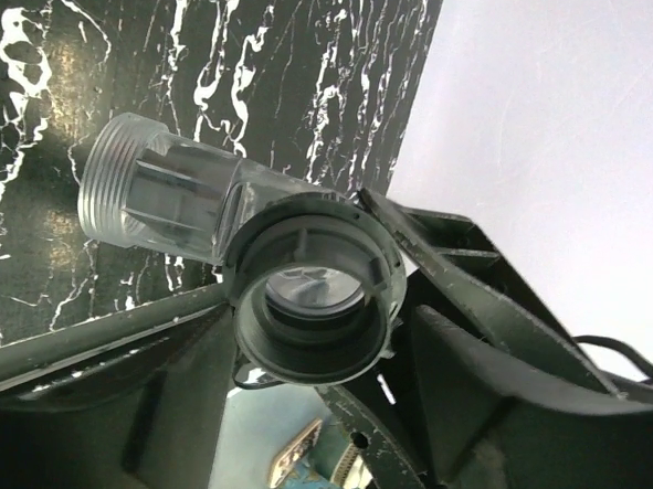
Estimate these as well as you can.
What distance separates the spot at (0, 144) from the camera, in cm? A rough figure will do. Roughly 23 centimeters.
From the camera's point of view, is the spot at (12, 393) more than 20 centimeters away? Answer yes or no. Yes.
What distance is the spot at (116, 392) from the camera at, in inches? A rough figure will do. Roughly 3 inches.
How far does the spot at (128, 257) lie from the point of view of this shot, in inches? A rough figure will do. Roughly 13 inches.
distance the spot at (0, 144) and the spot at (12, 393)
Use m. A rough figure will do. Roughly 0.17 meters.
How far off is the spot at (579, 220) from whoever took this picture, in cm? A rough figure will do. Roughly 64 centimeters.
